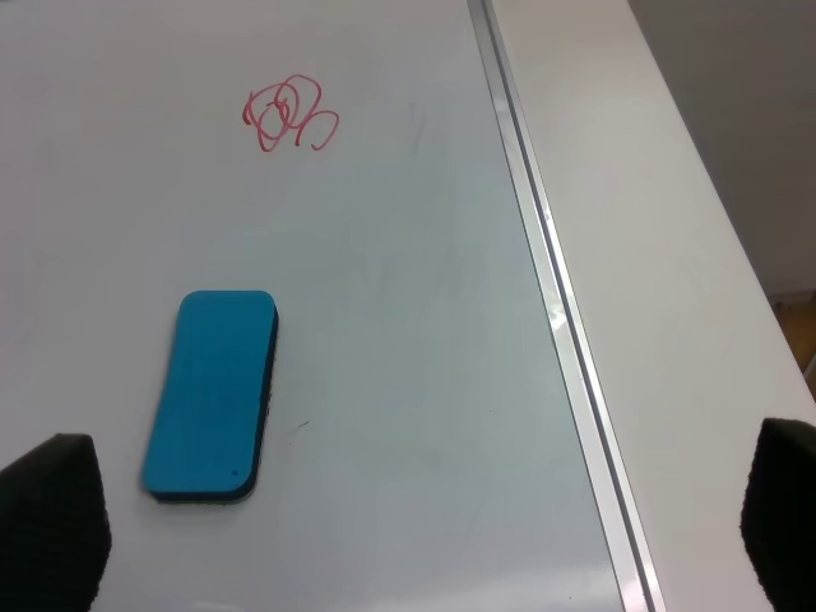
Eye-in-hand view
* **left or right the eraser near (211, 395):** left
